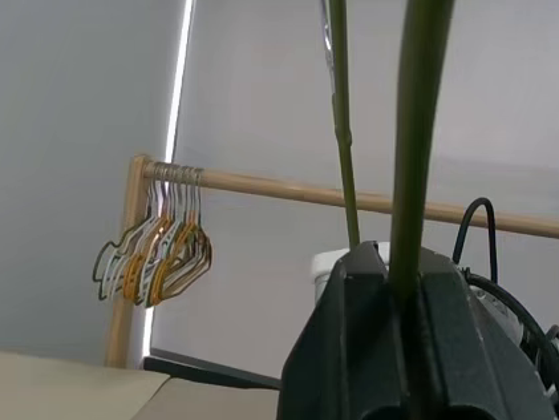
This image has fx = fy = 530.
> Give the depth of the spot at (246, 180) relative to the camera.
844 mm.
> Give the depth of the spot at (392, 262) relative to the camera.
73 mm.
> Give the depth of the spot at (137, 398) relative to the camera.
721 mm.
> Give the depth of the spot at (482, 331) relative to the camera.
65 mm.
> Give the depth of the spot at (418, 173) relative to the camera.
66 mm.
